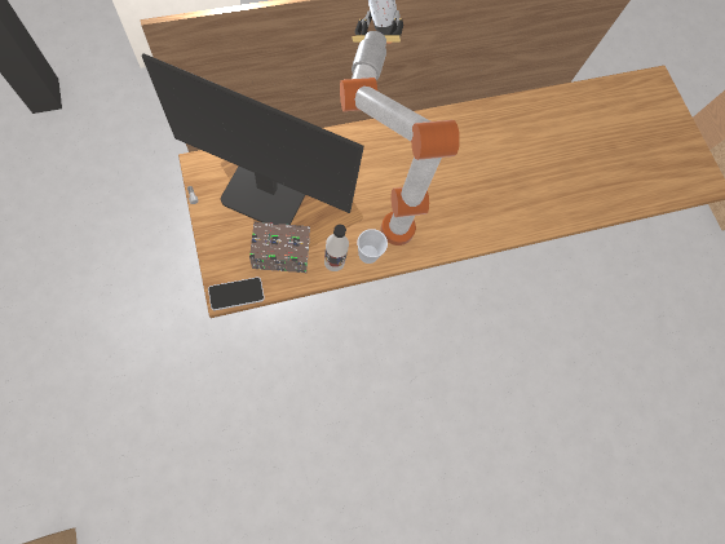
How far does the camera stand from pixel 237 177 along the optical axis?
1558mm

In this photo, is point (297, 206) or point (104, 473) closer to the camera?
point (297, 206)

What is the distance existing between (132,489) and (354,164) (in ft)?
4.928

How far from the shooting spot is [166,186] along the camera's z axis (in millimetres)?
2302

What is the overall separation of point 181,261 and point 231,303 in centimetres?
87.4

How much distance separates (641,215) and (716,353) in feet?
3.489

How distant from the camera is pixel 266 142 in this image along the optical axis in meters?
1.270

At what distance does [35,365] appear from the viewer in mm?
2004

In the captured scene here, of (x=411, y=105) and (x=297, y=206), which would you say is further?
(x=411, y=105)

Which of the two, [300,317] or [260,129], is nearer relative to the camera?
[260,129]

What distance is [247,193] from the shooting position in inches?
60.84

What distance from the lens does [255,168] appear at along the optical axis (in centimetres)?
142.0

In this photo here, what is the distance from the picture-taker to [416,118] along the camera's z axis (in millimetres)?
1147

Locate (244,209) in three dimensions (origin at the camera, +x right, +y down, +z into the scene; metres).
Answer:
(-0.345, -0.181, 1.528)

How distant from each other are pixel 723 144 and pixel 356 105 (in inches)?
77.73

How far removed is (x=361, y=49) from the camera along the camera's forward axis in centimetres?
133.4

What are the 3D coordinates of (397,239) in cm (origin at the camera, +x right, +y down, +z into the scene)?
(9.6, -9.3, 152.4)
